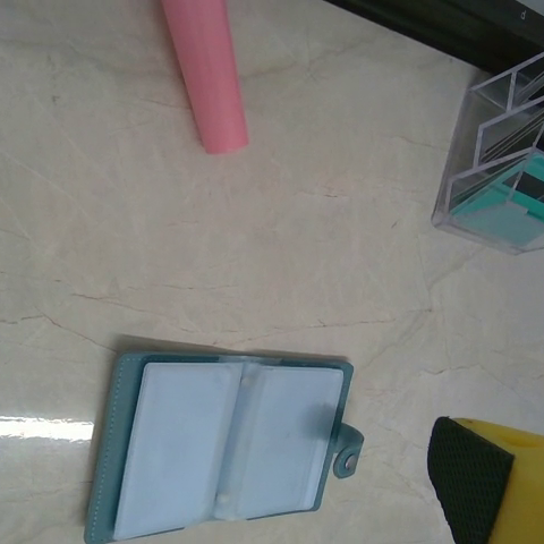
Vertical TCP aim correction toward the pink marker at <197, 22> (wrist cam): up
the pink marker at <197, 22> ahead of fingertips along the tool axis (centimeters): 14.6
